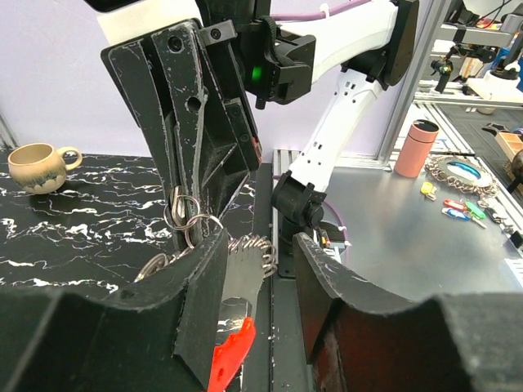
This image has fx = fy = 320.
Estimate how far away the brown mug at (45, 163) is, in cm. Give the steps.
Real size ≈ 10.8 cm
Endpoints: (45, 144), (45, 193)
Size in the image = 193 - 144 = 49 px
Distance = focal length × real size / size in the image = 320 × 10.8 / 49 = 70.5 cm
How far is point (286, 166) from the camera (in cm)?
82.8
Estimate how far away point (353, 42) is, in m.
0.39
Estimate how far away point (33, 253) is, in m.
0.58
